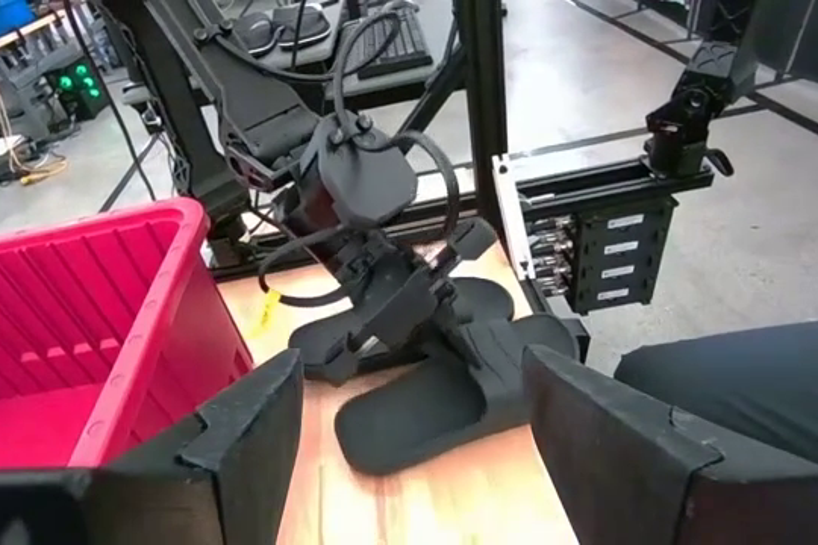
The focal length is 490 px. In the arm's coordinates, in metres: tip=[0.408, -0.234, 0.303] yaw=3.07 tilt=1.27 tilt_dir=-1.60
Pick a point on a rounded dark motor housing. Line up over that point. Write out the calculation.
Rounded dark motor housing: at (365, 173)
Spot straight below the gripper: below the picture
Gap right in the picture ≈ -0.020 m
Gap up in the picture ≈ 0.223 m
Picture right, in the arm's axes = (cos(yaw), sin(yaw)) = (cos(3.07), sin(3.07)) = (-0.997, 0.072)
Picture up, in the arm's axes = (-sin(yaw), cos(yaw)) = (-0.072, -0.997)
Move = gap right × picture right + gap up × picture up = -0.020 × (-0.997, 0.072) + 0.223 × (-0.072, -0.997) = (0.004, -0.224) m
Goal = tip + move = (0.408, -0.234) + (0.004, -0.224) = (0.412, -0.458) m
Distance to move = √(0.004² + (-0.224)²) = 0.224 m
Lined up before moving (within 0.02 m)? 0.224 ≥ 0.02, so no
